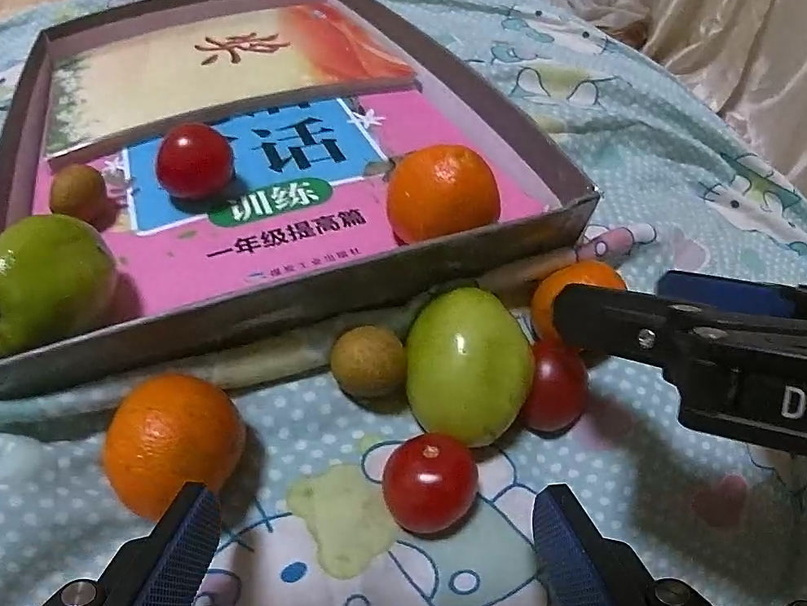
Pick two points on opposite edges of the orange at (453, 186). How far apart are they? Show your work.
True size ~ 4.0 cm
Edge pixels: (384, 203), (496, 177)
Apparent size = sqrt((496 - 384)**2 + (203 - 177)**2) = 115 px
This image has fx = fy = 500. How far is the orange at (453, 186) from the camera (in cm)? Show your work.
Distance from the camera = focal length * true size / apparent size = 500 * 4.0 / 115 = 17.4 cm
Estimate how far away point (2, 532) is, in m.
0.103
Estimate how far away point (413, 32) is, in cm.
25.3
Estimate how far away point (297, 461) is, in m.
0.146
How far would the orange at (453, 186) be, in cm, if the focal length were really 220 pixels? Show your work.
Distance from the camera = focal length * true size / apparent size = 220 * 4.0 / 115 = 7.7 cm
